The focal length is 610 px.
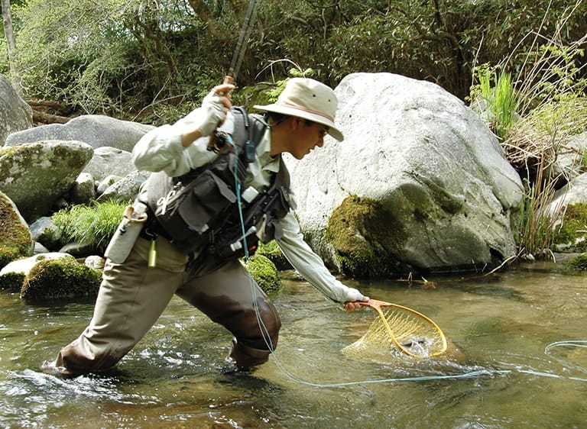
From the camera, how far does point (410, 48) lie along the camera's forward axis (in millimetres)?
11789

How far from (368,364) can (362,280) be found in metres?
2.51

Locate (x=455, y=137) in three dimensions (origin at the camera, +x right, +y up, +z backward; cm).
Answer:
(178, 85, -674)

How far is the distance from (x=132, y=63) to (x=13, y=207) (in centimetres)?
1039

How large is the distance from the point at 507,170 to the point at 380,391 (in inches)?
171

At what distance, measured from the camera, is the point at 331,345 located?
453 cm

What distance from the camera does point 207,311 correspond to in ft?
11.7

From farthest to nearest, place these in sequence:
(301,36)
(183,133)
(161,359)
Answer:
(301,36) > (161,359) > (183,133)

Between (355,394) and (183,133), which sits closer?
(183,133)

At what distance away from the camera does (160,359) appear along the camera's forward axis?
13.7 ft

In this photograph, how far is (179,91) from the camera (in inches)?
643

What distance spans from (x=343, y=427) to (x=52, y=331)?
2.73 metres

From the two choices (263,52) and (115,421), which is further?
(263,52)

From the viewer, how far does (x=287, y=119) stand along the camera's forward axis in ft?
10.2

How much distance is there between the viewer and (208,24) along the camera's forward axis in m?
15.4

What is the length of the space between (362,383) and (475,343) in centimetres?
119

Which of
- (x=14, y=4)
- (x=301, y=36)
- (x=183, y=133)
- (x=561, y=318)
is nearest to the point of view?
(x=183, y=133)

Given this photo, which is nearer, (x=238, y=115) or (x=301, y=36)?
(x=238, y=115)

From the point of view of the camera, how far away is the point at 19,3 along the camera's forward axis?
20250mm

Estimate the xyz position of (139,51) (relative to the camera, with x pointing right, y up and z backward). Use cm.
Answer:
(-414, 439, -1645)

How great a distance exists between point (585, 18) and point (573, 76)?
3.08 ft

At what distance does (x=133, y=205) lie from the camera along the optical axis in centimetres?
316

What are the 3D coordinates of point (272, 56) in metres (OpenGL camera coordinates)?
(-0.52, 3.89, -15.07)
